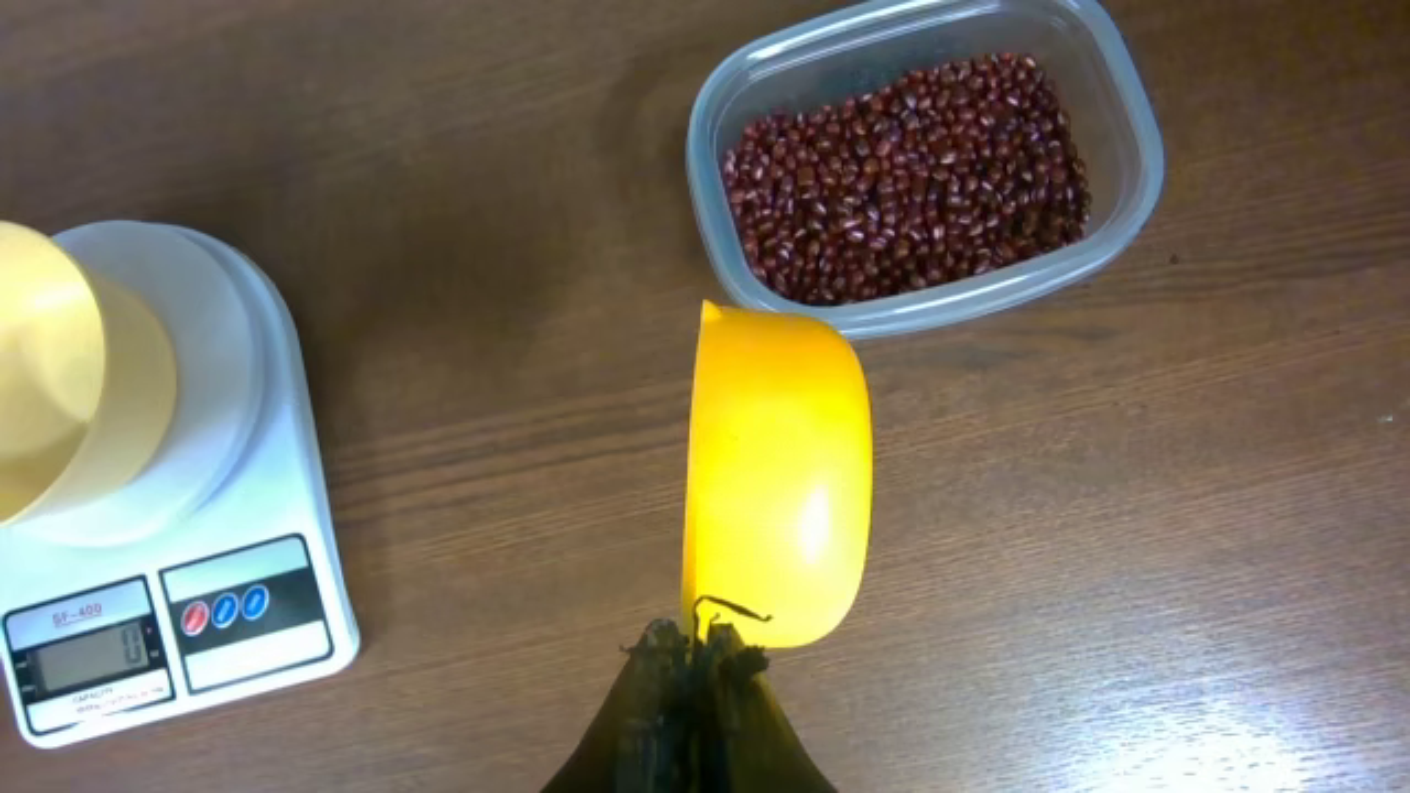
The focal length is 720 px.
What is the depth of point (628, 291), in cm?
33.2
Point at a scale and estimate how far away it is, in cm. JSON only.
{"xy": [179, 613], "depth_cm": 30.7}
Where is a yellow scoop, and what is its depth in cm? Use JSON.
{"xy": [781, 415], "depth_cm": 10.0}
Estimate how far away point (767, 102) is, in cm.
28.2
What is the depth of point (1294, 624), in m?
0.287
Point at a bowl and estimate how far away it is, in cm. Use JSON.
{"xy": [825, 62], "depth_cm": 27.4}
